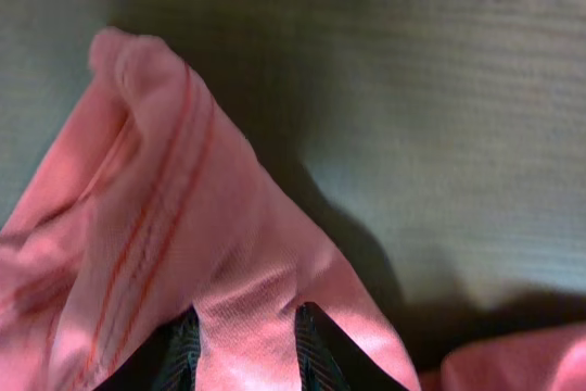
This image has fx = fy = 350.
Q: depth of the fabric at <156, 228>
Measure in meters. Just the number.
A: 0.09
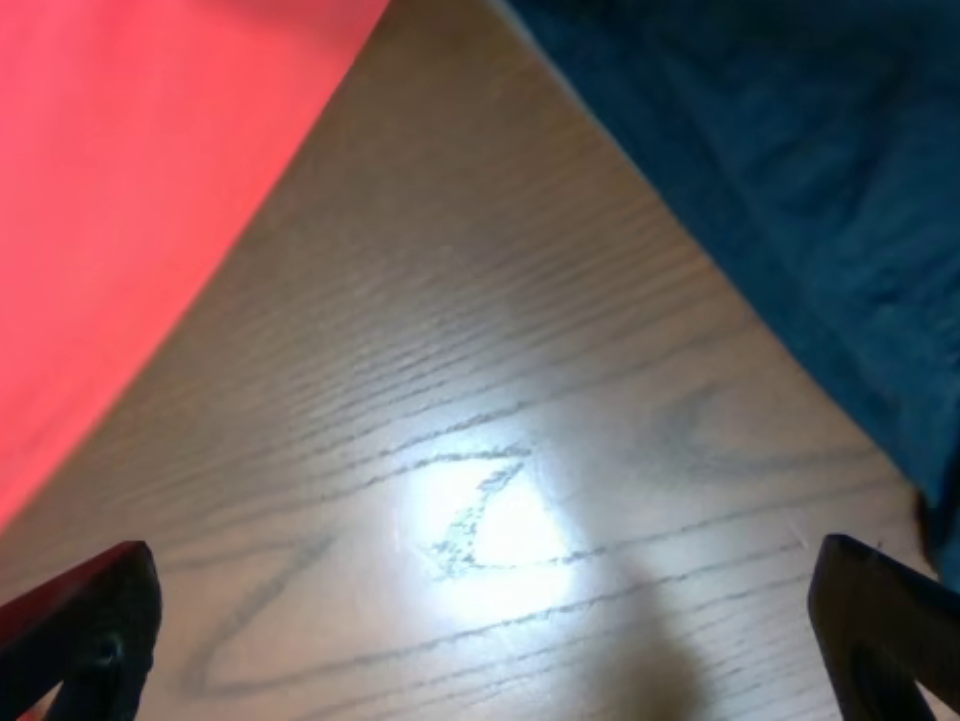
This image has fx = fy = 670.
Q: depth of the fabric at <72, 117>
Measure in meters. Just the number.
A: 0.23
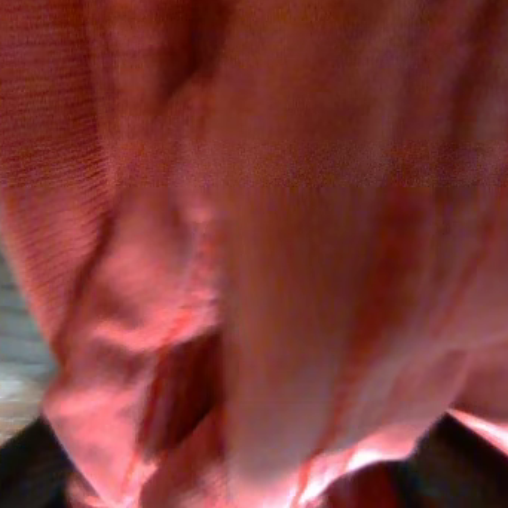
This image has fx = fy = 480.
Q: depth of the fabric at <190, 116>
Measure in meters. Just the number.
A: 0.06
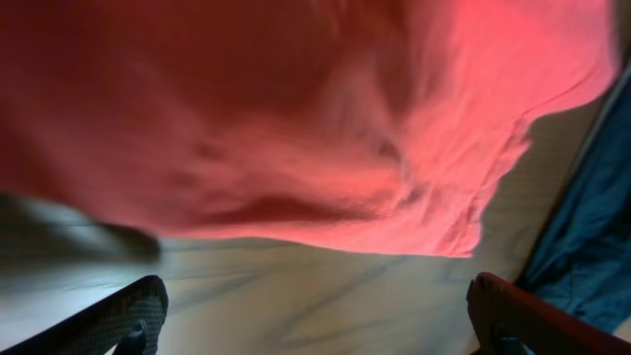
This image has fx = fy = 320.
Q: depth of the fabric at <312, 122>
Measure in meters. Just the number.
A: 0.11
